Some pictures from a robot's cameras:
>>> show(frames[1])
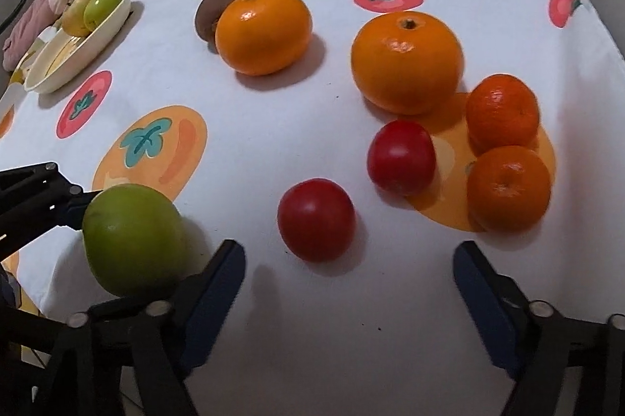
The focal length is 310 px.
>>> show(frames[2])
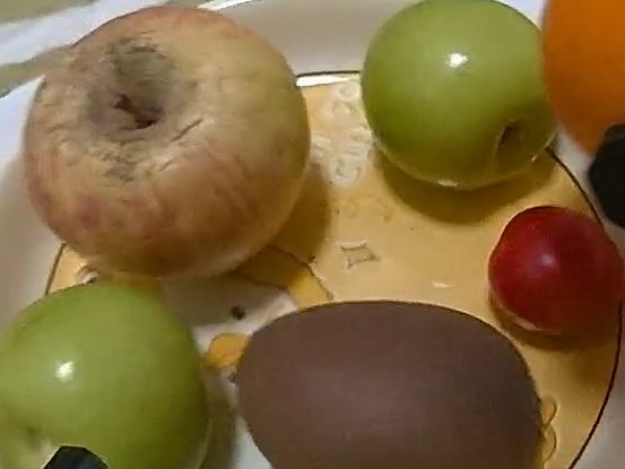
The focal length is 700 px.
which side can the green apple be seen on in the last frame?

right

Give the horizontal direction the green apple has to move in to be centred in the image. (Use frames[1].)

right

